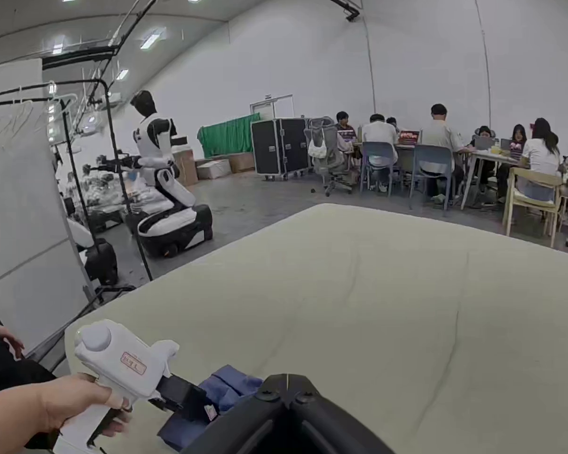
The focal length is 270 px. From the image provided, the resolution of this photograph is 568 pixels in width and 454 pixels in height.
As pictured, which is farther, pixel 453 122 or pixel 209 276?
pixel 453 122

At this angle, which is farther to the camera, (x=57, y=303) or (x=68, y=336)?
(x=57, y=303)

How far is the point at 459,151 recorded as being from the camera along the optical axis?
2566 mm

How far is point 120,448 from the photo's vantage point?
291mm

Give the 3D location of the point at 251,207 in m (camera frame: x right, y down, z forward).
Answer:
(-0.456, -0.278, 3.793)

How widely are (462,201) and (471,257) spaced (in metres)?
2.730

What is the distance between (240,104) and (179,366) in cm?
915.0

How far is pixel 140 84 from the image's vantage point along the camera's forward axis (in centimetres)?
899.4

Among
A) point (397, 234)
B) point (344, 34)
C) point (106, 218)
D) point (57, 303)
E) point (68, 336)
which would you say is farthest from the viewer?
point (344, 34)

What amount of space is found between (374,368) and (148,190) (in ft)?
10.713

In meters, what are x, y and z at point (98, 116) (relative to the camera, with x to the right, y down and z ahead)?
(-6.511, -4.193, 7.647)

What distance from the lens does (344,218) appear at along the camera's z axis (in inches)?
51.32

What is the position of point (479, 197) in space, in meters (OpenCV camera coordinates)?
(3.011, -0.563, 3.439)

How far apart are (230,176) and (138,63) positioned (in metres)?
5.875

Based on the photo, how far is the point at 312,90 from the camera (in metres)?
6.555

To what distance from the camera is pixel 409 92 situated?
4983 mm

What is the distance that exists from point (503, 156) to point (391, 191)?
1782 millimetres

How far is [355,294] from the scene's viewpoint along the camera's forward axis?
68.2 cm

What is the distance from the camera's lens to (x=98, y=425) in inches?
8.39

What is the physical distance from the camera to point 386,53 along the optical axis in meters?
4.972

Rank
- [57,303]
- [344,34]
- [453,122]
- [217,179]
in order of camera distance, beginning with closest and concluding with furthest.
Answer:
[57,303]
[453,122]
[344,34]
[217,179]

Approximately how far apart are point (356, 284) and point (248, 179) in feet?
19.684

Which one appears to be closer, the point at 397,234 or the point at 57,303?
the point at 397,234
